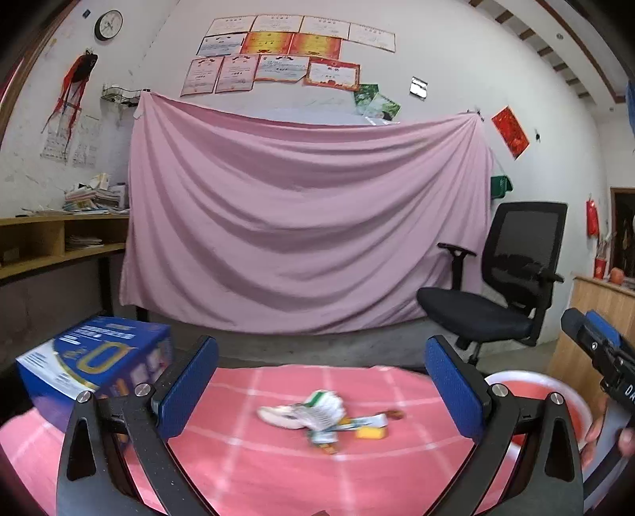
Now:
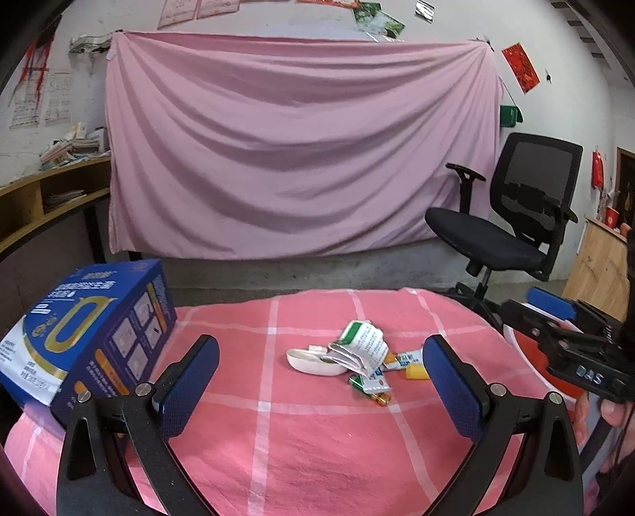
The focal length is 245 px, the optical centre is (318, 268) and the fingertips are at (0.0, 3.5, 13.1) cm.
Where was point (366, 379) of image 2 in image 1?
[318, 434]
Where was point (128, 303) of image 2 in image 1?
[144, 353]
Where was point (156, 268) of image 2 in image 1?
[166, 331]
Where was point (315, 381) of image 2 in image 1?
[277, 430]
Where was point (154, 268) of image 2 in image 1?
[165, 331]
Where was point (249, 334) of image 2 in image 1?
[232, 392]
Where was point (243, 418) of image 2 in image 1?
[216, 446]
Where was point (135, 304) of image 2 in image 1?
[149, 355]
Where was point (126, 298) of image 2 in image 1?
[143, 350]
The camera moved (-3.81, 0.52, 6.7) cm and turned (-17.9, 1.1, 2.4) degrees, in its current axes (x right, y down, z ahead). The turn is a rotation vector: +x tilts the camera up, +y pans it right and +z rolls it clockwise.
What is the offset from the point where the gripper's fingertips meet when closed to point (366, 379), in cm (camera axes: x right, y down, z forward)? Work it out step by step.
Match in image 1: (318, 434)
Lens distortion: significant, but it mostly cancels in the depth
With the camera's turn undone = (318, 434) rotated by (17.9, -1.1, -2.4) degrees = (318, 339)
Parallax in x = 318 − 366 = -48 px
Pixels from centre = 318 − 318 = 0 px
Depth = (focal length × move right − pixels from centre × move ahead) / parallax = (245 × (-3.81) − 0 × 6.7) / (-48) = (-933.45 − 0) / (-48) = -933.45 / (-48) = 19.4 cm
Right of the camera ≈ 4.2 cm
Down from the camera ≈ 9.7 cm
Offset = (right, down, depth) − fingertips = (4.2, 9.7, 19.4) − (0.0, 3.5, 13.1) = (4.2, 6.2, 6.3) cm
Would closing now pinch that exact spot? no
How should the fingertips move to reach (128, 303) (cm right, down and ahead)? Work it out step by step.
Match in image 1: (144, 353)
Lens distortion: too large to triangulate
Depth by eye ≈ 14.2 cm
Right of the camera ≈ -14.3 cm
Down from the camera ≈ 2.7 cm
Offset = (right, down, depth) − fingertips = (-14.3, 2.7, 14.2) − (0.0, 3.5, 13.1) = (-14.3, -0.8, 1.1) cm
Would closing now pinch that exact spot? no
